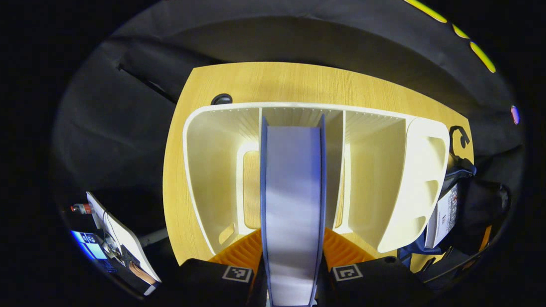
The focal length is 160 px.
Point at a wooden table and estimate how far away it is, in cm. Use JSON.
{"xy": [274, 80], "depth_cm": 34.5}
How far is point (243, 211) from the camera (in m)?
0.306
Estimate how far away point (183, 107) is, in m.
0.333
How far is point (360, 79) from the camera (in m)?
0.351
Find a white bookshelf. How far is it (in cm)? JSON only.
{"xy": [215, 179], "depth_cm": 21.2}
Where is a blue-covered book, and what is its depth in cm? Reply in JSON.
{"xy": [293, 204], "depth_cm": 10.2}
